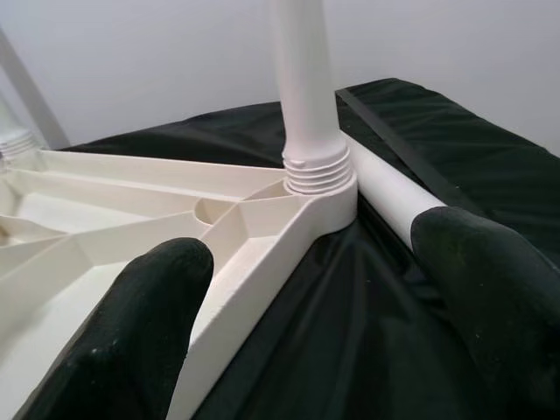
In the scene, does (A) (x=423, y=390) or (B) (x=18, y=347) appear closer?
(A) (x=423, y=390)

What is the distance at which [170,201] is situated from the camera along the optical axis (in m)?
0.27

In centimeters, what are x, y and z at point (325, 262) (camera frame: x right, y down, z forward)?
(2.5, 3.3, 20.2)

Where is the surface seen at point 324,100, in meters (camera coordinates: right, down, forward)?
(0.024, -0.058, 0.195)

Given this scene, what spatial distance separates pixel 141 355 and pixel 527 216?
0.802 feet

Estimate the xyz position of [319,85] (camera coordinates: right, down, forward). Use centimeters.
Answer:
(2.1, -6.5, 19.1)

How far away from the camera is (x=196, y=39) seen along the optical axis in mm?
497

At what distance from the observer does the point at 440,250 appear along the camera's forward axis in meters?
0.09

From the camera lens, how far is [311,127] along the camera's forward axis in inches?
7.90

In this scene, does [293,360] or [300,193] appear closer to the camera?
[293,360]

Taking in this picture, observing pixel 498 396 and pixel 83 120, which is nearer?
pixel 498 396

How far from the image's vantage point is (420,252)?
3.86 inches

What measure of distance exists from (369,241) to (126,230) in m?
0.16

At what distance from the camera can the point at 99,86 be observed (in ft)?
1.73

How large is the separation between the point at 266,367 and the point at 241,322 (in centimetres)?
2.3

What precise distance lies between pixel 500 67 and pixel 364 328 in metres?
0.52

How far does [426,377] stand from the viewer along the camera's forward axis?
135 millimetres

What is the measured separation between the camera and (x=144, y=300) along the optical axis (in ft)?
0.21

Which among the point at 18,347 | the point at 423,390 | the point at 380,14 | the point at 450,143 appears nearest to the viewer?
the point at 423,390

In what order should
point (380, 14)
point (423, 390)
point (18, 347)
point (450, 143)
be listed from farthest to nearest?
1. point (380, 14)
2. point (450, 143)
3. point (18, 347)
4. point (423, 390)

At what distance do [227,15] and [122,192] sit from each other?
1.040 feet

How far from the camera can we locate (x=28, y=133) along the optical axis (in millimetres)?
481

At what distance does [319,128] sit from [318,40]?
0.149 feet
